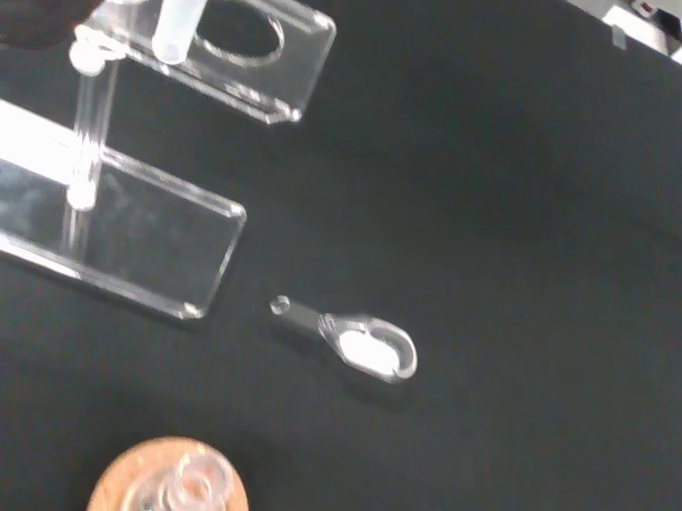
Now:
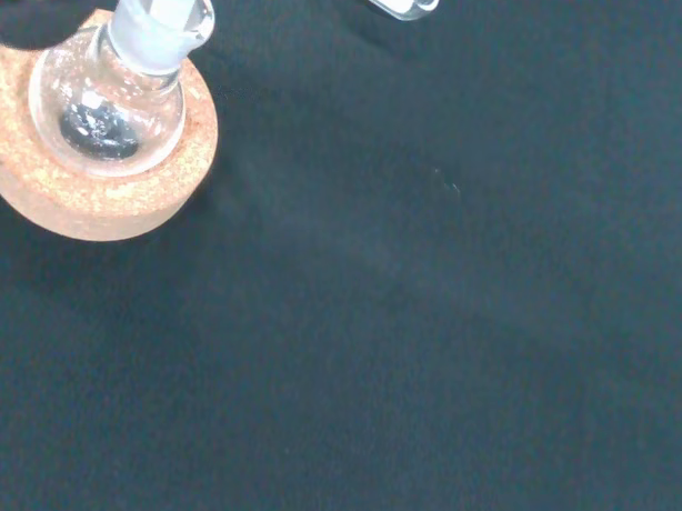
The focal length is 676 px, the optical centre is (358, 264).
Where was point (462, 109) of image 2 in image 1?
[442, 445]
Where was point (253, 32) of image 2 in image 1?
[277, 415]
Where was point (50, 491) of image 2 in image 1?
out of view
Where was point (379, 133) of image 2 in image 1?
[374, 479]
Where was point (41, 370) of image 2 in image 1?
out of view
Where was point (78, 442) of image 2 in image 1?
out of view
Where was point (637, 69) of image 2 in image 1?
[591, 380]
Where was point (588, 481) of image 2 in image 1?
out of view
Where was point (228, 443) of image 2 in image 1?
out of view
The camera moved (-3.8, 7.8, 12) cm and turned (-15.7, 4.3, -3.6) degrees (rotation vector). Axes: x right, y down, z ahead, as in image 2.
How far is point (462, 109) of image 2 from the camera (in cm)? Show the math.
In image 1: (442, 445)
Lens distortion: small
Corrected for the turn = (442, 445) rotated by (15.7, -4.3, 3.6) degrees = (383, 258)
Disparity in y = 258 - 109 = 149 px
Pixels from centre = 258 - 264 = -6 px
Depth = (focal length × move down - pixels from centre × move ahead) / disparity = (676 × 7.8 - (-6) × 12) / 149 = (5272.8 - (-72)) / 149 = 5344.8 / 149 = 35.9 cm
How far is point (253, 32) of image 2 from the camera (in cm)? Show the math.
In image 1: (277, 415)
Lens distortion: small
Corrected for the turn = (277, 415) rotated by (15.7, -4.3, 3.6) degrees = (224, 221)
Disparity in y = 221 - 32 = 189 px
Pixels from centre = 221 - 264 = -43 px
Depth = (focal length × move down - pixels from centre × move ahead) / disparity = (676 × 7.8 - (-43) × 12) / 189 = (5272.8 - (-516)) / 189 = 5788.8 / 189 = 30.6 cm
